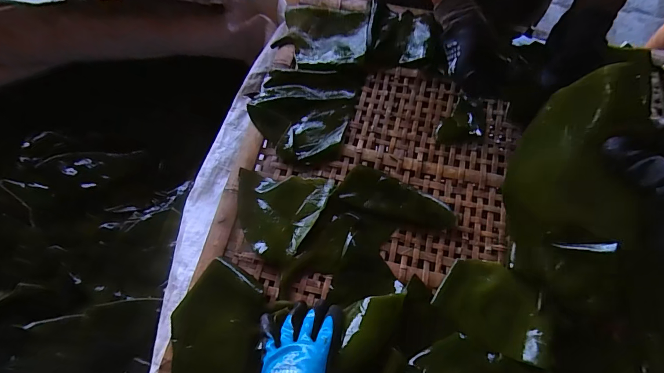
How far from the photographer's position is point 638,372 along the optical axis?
1.578 ft

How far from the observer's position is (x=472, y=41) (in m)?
0.525

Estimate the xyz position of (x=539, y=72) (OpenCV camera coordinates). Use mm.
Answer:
(296, -162, 524)

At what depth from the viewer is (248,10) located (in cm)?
84.1

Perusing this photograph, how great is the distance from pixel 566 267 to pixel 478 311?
14.8 cm

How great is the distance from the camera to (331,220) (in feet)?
1.893

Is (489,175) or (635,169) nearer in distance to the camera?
(635,169)

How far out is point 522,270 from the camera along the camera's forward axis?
20.85 inches

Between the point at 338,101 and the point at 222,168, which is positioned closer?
the point at 338,101

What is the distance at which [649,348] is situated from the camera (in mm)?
491

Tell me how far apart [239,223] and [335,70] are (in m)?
0.332

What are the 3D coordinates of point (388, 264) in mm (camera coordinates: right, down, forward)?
(85, 118, 552)

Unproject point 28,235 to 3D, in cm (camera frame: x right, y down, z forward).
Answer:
(-74.2, 12.0, 90.0)

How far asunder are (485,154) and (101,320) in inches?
34.46

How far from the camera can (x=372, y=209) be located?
0.577 meters

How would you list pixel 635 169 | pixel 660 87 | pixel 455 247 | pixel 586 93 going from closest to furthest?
pixel 635 169 < pixel 586 93 < pixel 455 247 < pixel 660 87

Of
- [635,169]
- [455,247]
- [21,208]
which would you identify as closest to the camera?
[635,169]

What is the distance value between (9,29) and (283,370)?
111.1 centimetres

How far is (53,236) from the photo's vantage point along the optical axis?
0.904 m

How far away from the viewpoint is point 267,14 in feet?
2.780

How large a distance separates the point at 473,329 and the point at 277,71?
53.6cm

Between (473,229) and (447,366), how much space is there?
0.203 m

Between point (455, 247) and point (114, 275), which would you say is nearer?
point (455, 247)
